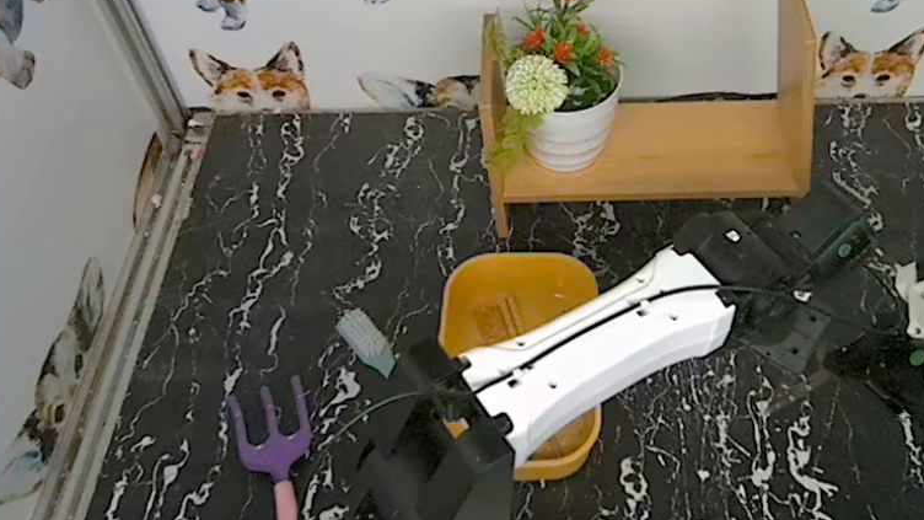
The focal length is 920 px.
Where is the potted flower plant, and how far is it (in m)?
(562, 74), 0.960 m
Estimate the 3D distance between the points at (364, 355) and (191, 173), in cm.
39.1
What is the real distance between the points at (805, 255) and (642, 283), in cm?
14.0
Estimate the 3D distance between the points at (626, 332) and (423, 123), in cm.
72.6
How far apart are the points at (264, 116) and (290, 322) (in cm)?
34.3
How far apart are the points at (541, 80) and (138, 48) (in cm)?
55.4
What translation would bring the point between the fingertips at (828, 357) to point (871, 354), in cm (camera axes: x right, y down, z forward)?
0.7, -2.2, -10.8
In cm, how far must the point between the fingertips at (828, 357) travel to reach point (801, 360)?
14.0
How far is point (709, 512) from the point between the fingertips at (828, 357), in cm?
19.0
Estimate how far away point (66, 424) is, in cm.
100.3
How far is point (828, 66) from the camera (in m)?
1.247
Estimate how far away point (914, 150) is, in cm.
119.8
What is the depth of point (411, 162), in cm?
119.3
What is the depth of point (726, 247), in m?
0.626
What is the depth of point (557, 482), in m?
0.912
